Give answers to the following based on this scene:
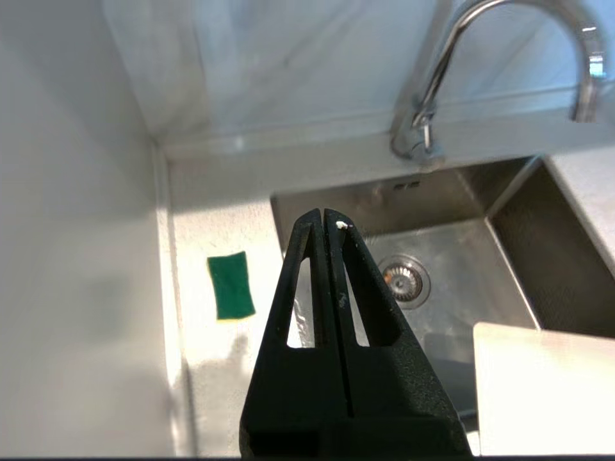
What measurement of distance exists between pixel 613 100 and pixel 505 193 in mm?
246

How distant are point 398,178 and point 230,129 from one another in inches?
11.30

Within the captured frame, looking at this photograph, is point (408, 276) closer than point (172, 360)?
No

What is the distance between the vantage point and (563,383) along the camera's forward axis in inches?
20.85

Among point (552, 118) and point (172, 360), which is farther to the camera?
point (552, 118)

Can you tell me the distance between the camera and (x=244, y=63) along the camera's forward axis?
0.553 meters

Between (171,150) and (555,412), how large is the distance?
641 millimetres

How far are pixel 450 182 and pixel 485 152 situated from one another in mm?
76

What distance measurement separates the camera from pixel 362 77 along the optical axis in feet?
2.050

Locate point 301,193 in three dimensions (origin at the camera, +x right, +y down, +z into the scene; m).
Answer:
(-0.011, -0.059, 0.678)

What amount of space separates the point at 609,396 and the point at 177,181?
663 millimetres

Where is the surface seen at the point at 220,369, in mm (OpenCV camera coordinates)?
(-113, 180, 529)

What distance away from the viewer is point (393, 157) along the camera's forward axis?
28.26 inches

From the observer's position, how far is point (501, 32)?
24.24 inches

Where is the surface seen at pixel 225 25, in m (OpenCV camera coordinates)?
(-0.101, -0.248, 0.503)

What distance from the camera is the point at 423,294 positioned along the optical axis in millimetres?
810

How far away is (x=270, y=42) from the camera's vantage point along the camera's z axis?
53.7 centimetres

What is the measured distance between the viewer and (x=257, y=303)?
57.4 cm

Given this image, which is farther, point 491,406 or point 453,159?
point 453,159

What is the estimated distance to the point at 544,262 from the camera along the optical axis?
0.763 m

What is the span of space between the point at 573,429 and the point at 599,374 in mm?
84
